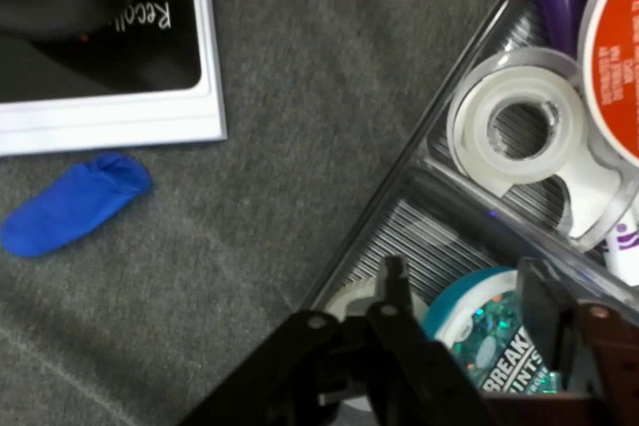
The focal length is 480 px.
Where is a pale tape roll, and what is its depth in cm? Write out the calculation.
Location: (519, 83)
Edge pixels: (461, 95), (617, 189)
Apparent span = sqrt((617 - 461)^2 + (189 - 95)^2) = 182 px
Actual span: about 8.4 cm
Distance = focal length * actual span / apparent span = 480 * 8.4 / 182 = 22.2 cm
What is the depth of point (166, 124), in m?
0.204
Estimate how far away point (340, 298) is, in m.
0.214
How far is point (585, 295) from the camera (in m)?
0.224
